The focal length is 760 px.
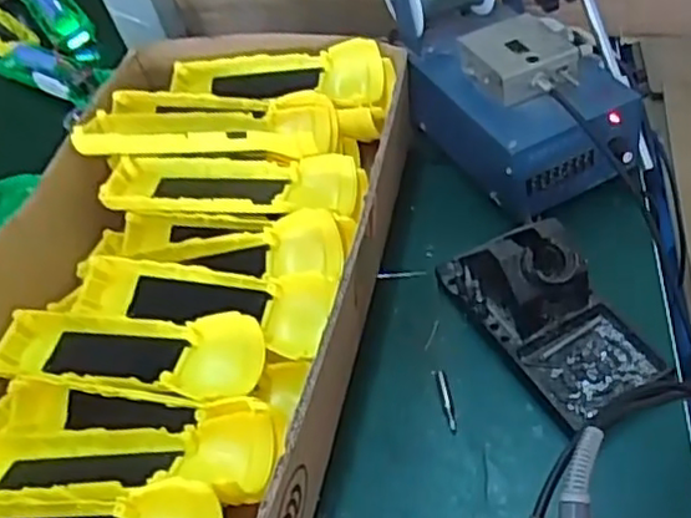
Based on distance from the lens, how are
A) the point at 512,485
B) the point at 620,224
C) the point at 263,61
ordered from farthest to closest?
the point at 263,61
the point at 620,224
the point at 512,485

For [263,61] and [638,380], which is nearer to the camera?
[638,380]

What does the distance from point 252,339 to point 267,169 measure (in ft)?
0.497

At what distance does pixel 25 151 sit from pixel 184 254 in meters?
0.656

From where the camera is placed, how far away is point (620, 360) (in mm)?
436

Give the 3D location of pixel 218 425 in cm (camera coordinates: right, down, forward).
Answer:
(-6.0, 8.6, 41.4)

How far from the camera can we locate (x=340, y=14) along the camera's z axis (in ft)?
2.424

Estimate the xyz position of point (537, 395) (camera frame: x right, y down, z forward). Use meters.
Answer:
(0.113, 0.081, 0.434)

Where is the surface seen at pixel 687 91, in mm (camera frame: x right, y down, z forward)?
(406, -204, 854)

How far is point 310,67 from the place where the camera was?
2.028ft

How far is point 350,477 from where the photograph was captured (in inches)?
17.11

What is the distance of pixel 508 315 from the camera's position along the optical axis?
459 mm

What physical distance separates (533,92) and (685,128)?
37.6 centimetres

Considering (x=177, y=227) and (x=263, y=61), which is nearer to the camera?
(x=177, y=227)

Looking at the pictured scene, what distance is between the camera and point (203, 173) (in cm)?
58.0

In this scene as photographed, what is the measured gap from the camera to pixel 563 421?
1.373 feet

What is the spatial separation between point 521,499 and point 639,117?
0.303m

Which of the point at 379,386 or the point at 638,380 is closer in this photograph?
the point at 638,380

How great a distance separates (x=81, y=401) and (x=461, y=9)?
39.6 cm

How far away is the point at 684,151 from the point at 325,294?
514 millimetres

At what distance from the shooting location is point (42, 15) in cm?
94.0

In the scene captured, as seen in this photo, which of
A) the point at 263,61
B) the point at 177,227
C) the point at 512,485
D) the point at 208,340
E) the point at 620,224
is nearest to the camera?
the point at 512,485

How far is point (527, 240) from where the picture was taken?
17.55 inches
